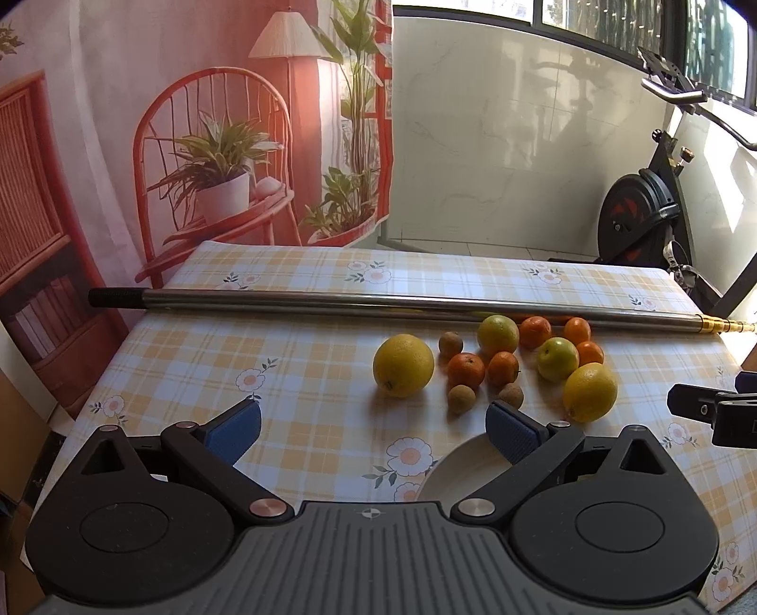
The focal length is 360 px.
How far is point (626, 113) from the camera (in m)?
1.044
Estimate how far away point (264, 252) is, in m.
0.551
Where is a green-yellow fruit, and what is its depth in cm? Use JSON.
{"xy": [556, 355], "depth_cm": 32.6}
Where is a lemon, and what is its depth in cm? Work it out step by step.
Position in the image: (403, 362)
Edge pixels: (380, 388), (425, 343)
Span in pixels = sqrt((425 - 380)^2 + (388 - 343)^2) = 64 px
True span ≈ 5.8 cm
Distance from the camera = focal length * true span / span in pixels = 360 * 5.8 / 64 = 32.6 cm
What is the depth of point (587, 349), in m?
0.338
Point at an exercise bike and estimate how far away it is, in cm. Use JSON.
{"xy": [642, 229], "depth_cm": 95.6}
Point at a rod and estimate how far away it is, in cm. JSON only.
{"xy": [253, 302], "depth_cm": 41.7}
